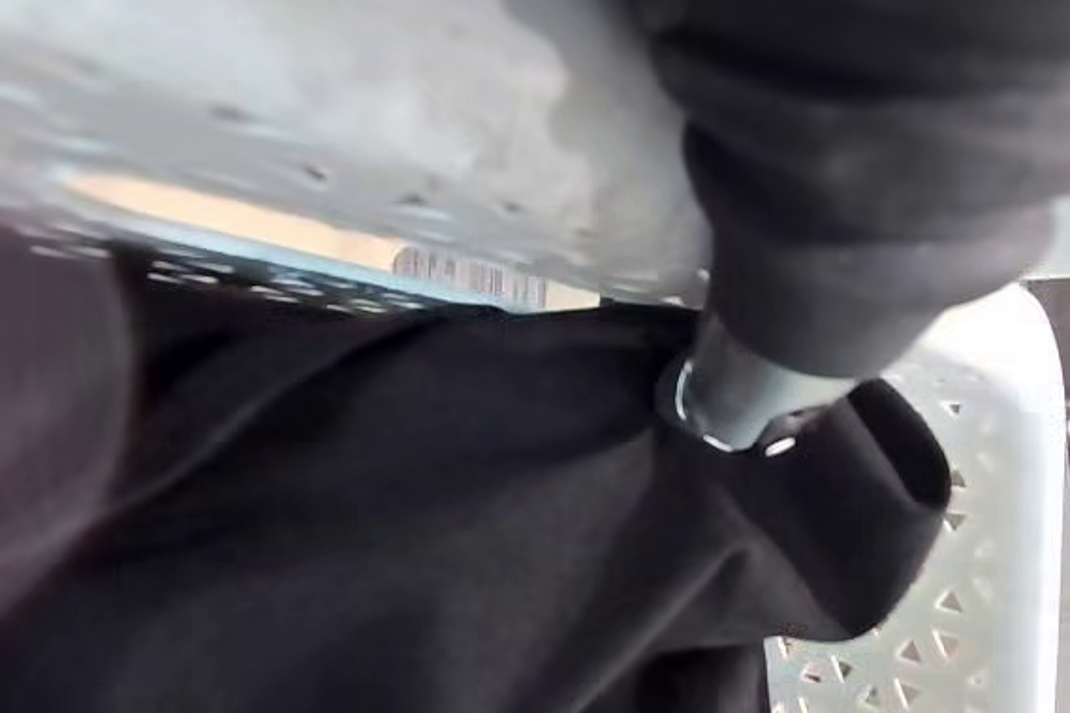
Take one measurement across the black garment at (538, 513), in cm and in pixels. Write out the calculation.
True size ≈ 12.9 cm
Edge pixels: (115, 513), (941, 513)
Size in the image = 941 − 115 = 826 px
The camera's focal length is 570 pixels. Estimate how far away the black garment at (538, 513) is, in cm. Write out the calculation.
Depth = focal length × true size ÷ size in the image = 570 × 12.9 ÷ 826 = 8.9 cm
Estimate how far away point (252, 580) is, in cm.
8.2
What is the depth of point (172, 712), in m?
0.077
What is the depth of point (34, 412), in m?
0.077
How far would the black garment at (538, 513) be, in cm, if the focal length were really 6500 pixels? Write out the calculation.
Depth = focal length × true size ÷ size in the image = 6500 × 12.9 ÷ 826 = 101.5 cm
